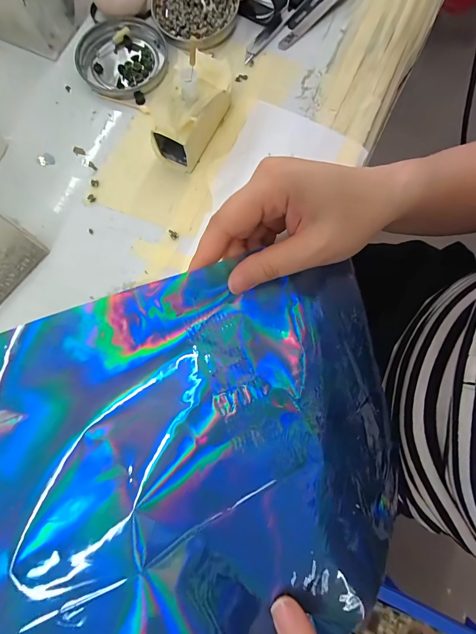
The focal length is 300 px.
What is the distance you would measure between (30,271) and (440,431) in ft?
1.23

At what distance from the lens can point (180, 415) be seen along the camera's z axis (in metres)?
0.17

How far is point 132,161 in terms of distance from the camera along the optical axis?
261mm

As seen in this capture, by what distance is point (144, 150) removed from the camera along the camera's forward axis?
0.26m

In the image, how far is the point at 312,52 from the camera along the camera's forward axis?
0.910 feet

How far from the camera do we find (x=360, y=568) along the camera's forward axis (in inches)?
8.47

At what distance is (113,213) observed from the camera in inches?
9.83

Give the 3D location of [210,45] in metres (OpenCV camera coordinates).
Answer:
(-0.025, -0.250, 0.280)

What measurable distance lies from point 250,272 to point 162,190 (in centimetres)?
12.8

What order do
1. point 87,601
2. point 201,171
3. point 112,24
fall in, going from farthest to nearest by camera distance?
point 112,24
point 201,171
point 87,601

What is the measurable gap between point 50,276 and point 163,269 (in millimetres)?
88

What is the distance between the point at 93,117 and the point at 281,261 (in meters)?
0.23

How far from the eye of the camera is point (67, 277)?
23.9 centimetres

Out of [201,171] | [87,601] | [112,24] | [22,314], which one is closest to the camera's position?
[87,601]

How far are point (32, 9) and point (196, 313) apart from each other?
29.2 centimetres

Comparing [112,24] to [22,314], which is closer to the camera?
[22,314]

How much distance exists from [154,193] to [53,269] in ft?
0.33

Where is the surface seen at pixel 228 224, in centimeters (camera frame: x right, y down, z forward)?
(-0.5, -5.3, 17.3)

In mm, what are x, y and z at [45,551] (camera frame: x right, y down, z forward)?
(-94, 115, 149)

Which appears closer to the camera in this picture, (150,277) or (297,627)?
(297,627)

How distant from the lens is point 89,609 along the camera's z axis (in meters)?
0.14

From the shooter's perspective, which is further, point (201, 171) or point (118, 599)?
point (201, 171)

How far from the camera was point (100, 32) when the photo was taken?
11.17 inches
